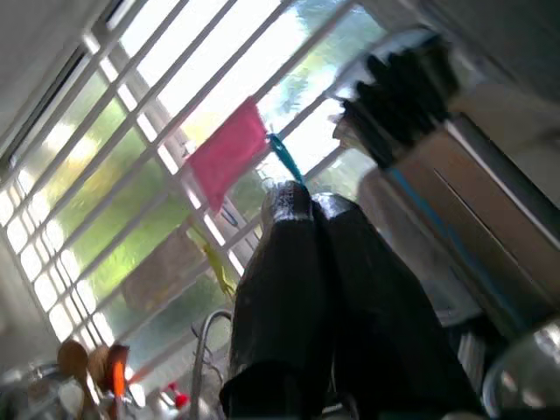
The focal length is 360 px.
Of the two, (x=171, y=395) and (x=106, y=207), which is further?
(x=106, y=207)

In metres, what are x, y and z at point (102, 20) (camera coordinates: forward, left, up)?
(0.894, 0.459, 0.479)

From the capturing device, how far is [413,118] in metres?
0.369

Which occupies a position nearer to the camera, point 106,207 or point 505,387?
point 505,387

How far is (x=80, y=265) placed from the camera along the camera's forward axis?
37.80 inches

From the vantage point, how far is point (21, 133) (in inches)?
40.35

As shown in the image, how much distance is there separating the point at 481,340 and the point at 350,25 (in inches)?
22.41

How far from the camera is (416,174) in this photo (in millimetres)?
345

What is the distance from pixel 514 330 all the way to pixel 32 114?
1222mm

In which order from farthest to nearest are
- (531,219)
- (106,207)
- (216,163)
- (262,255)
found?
(106,207)
(216,163)
(531,219)
(262,255)

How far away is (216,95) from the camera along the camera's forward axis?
0.774 metres

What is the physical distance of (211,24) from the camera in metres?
0.771

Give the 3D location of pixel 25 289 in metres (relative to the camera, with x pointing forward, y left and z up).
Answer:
(1.008, 0.745, -0.251)

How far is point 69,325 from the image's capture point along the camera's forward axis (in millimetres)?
979

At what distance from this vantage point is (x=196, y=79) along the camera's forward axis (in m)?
0.795

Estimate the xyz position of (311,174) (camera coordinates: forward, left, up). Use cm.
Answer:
(67.7, -6.5, 5.8)

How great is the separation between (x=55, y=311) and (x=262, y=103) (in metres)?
0.856

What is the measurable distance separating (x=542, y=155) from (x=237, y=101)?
22.01 inches

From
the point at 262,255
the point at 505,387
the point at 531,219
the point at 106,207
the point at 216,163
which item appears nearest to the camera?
the point at 262,255

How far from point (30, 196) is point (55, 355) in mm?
479

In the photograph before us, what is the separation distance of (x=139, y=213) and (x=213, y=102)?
336mm

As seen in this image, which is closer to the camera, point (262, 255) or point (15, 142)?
point (262, 255)

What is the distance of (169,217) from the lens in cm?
83.0
